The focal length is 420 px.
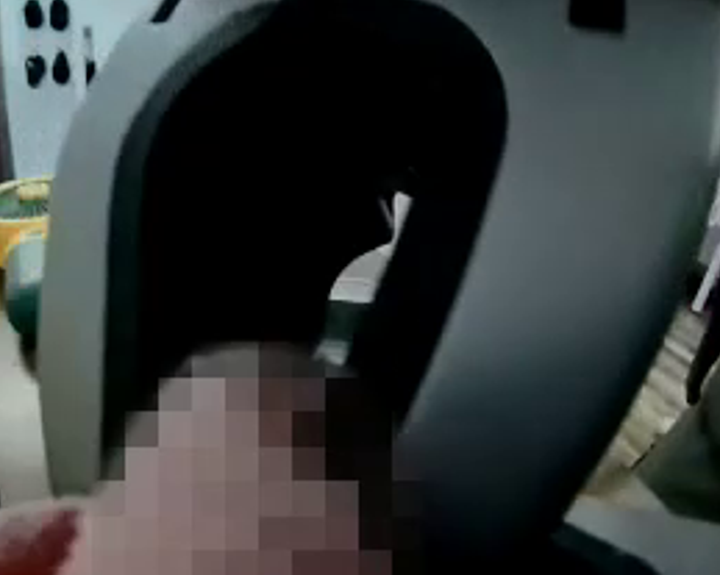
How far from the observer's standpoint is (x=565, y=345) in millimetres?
48

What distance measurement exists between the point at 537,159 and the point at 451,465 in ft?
0.124

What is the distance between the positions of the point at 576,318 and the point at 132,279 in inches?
2.52

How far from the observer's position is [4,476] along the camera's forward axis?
89mm

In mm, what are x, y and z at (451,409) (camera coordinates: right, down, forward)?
(11, 14, 49)

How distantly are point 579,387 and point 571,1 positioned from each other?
0.053 metres

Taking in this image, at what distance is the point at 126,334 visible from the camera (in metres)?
0.061

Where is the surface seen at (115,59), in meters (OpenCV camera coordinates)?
(-0.053, -0.054, 0.077)

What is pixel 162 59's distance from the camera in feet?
0.239

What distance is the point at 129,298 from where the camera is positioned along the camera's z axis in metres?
0.062

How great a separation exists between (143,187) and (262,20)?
38 millimetres

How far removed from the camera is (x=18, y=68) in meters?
2.059

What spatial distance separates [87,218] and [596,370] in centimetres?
8.4

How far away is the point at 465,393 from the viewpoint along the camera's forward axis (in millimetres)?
49

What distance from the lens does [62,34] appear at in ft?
7.018

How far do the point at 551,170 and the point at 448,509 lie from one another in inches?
1.63

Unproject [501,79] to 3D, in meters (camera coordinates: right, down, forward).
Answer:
(0.021, -0.028, 0.057)

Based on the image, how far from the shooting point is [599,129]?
5.2 centimetres
